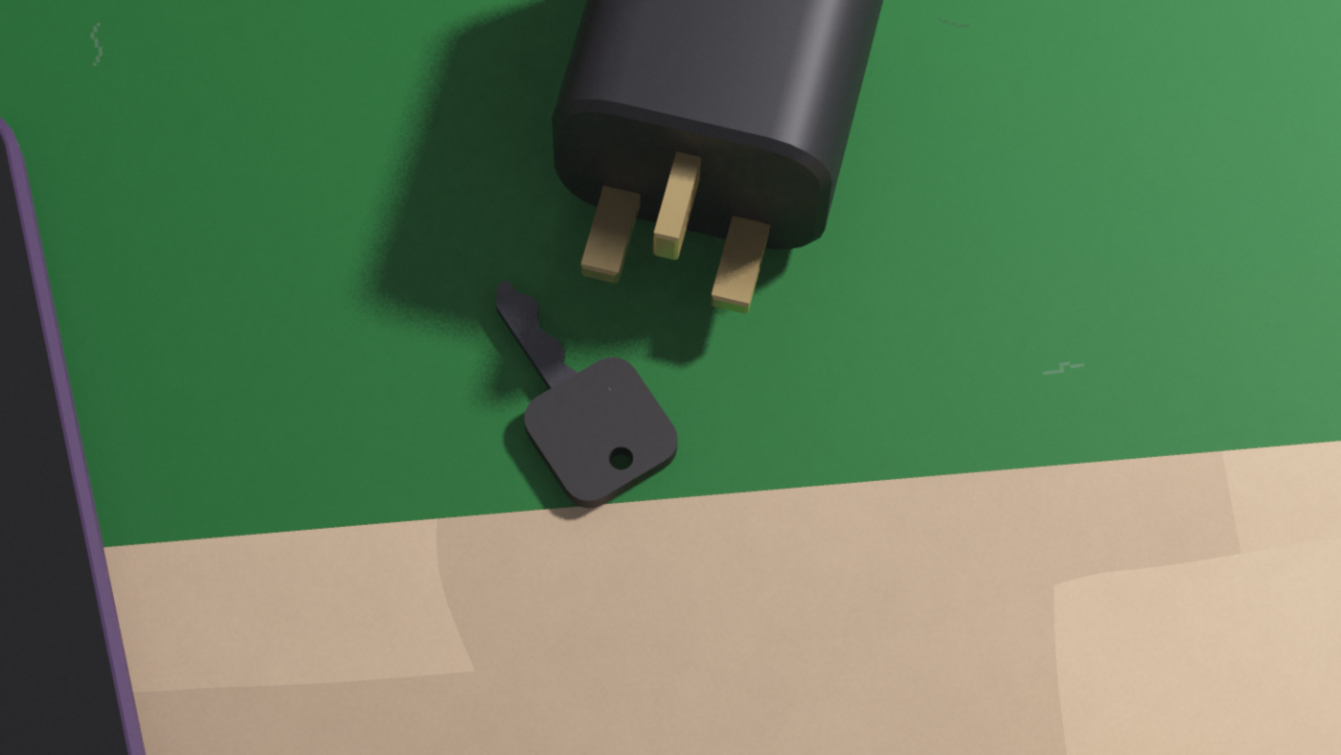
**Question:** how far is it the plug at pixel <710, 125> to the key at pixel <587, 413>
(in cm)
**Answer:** Around 5.3 cm, point to point.

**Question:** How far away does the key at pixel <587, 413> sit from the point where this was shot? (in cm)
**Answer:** Somewhere near 48.6 cm.

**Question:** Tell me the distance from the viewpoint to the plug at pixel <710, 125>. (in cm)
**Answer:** The plug at pixel <710, 125> sits about 46.6 cm away.

